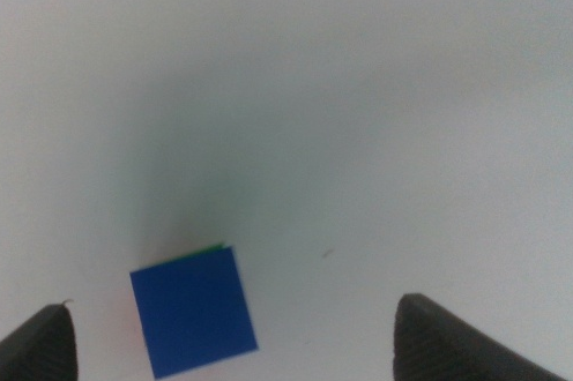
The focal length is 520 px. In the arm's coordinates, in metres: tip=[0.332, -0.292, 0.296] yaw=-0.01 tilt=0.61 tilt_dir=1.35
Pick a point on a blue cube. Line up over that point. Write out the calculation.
Blue cube: pixel (193, 313)
Spot straight below the gripper: (194, 324)
Gap right in the picture ≈ -0.001 m
Gap up in the picture ≈ 0.005 m
Picture right, in the arm's axes = (cos(yaw), sin(yaw)) = (cos(-0.01), sin(-0.01)) = (1.000, -0.010)
Picture up, in the arm's axes = (-sin(yaw), cos(yaw)) = (0.010, 1.000)
Move = gap right × picture right + gap up × picture up = -0.001 × (1.000, -0.010) + 0.005 × (0.010, 1.000) = (-0.001, 0.005) m
New position = tip + move = (0.332, -0.292) + (-0.001, 0.005) = (0.331, -0.287) m
Distance to move = √((-0.001)² + 0.005²) = 0.005 m
Lined up before moving (within 0.02 m)? 0.005 < 0.02, so yes
